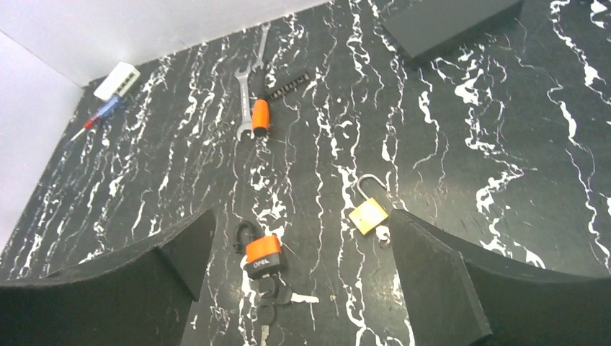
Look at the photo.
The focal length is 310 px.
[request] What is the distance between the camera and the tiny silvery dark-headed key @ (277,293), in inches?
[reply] Looks like 14.4 in.
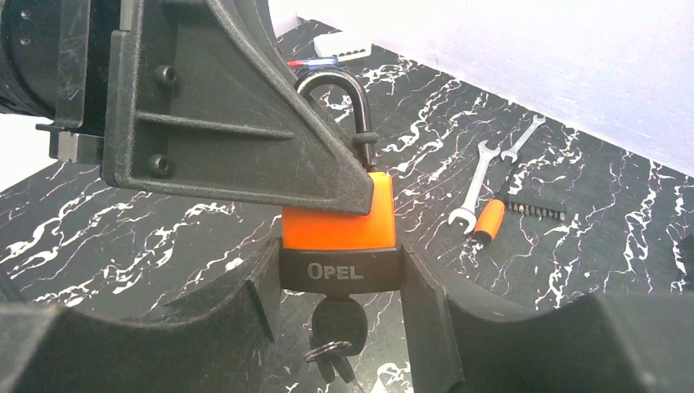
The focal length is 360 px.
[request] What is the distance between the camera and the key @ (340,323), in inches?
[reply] Looks like 5.3 in.
